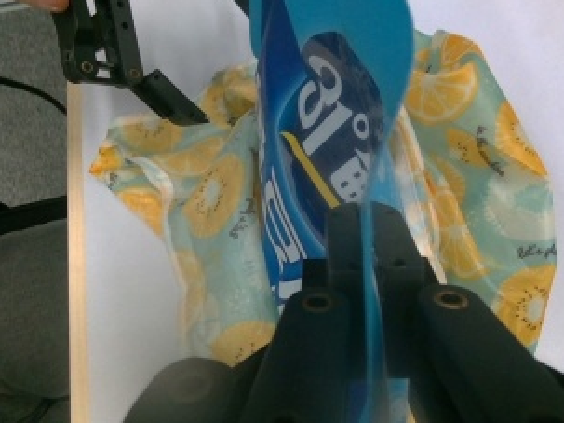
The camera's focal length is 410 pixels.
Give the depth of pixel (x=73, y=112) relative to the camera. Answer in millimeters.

354 millimeters.

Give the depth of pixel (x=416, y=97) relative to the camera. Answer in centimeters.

20.8 centimeters.

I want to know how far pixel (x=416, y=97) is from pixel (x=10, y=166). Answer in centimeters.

121.0 centimeters.

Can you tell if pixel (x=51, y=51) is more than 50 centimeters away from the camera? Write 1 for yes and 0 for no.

1

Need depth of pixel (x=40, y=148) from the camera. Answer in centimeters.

113.0 centimeters.

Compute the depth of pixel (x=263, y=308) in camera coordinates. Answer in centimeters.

19.0 centimeters.

